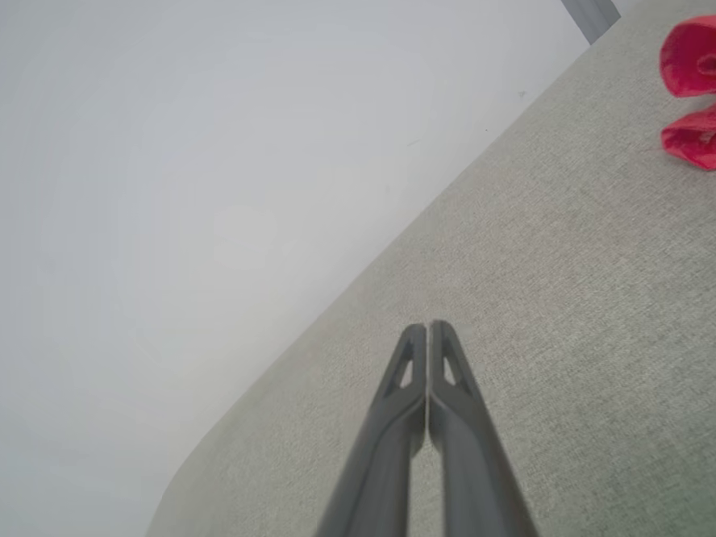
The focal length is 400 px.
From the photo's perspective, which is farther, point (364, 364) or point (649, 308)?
point (364, 364)

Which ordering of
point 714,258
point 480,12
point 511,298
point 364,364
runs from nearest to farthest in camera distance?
point 714,258
point 511,298
point 364,364
point 480,12

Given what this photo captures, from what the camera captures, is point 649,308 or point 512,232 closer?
point 649,308

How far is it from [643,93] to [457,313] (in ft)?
0.625

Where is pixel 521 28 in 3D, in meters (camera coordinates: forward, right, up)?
(0.486, 0.212, 0.315)

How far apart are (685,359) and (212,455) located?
520 millimetres

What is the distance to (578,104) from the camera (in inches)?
11.50

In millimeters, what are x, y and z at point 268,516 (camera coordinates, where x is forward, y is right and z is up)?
(310, -66, -186)

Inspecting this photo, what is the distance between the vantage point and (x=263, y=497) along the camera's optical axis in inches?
13.11

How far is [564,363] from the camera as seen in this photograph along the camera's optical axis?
173mm

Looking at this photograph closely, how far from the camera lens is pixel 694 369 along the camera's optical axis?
0.425 feet

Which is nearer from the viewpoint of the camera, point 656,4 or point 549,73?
point 656,4

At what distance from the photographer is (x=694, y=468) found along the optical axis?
0.117 metres

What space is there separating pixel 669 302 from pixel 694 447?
0.058m

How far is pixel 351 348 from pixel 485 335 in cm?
15.1

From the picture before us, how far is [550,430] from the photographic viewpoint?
0.537 feet

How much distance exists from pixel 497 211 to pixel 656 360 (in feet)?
0.548

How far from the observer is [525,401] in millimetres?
181

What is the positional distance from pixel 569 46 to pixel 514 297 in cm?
46.5

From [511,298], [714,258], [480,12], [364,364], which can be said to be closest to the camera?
[714,258]

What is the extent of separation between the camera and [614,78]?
0.273 metres

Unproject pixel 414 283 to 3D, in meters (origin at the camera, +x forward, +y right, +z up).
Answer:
(0.326, 0.047, -0.012)

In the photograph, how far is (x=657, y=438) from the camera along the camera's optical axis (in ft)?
0.426
